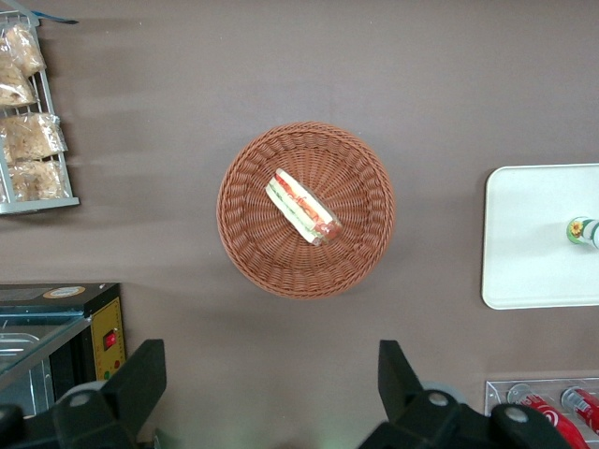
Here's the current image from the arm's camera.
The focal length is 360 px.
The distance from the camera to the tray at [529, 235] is 25.4 inches.
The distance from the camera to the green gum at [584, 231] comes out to 23.8 inches.
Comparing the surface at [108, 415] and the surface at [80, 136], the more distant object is the surface at [80, 136].
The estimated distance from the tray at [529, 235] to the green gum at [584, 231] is 3.1 inches.
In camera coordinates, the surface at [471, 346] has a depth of 26.7 inches.
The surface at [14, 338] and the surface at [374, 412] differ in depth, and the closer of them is the surface at [14, 338].
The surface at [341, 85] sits 23.6 inches from the camera.
